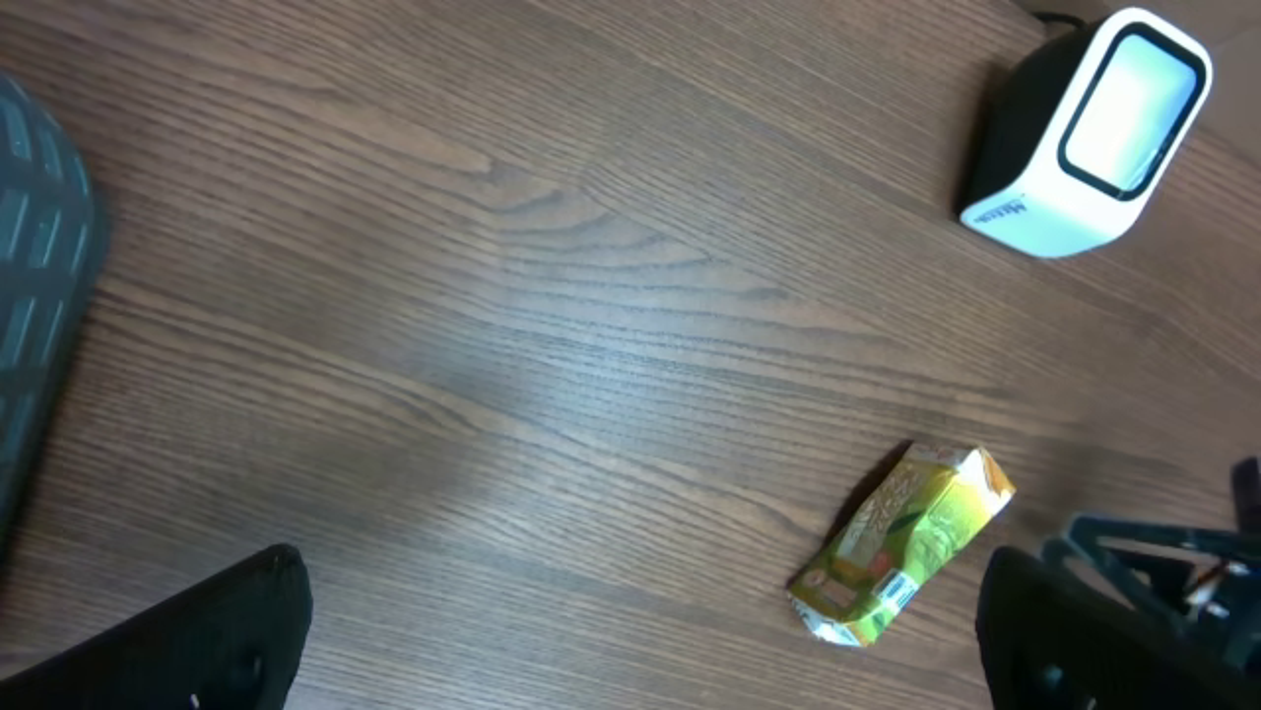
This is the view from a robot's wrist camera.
**Question:** Is the carton near (x=905, y=547) broader than 12 centimeters?
**Answer:** No.

**Question:** Assuming the carton near (x=905, y=547) stays put, should the scanner be carried down or up in the picture to reach it?
**Answer:** down

**Question:** Which way sideways should the carton near (x=905, y=547) move so that it sits halfway across the photo horizontally?
**Answer:** left

**Question:** Horizontally speaking, does the scanner need to move left or right to be in the middle of the image?
**Answer:** left

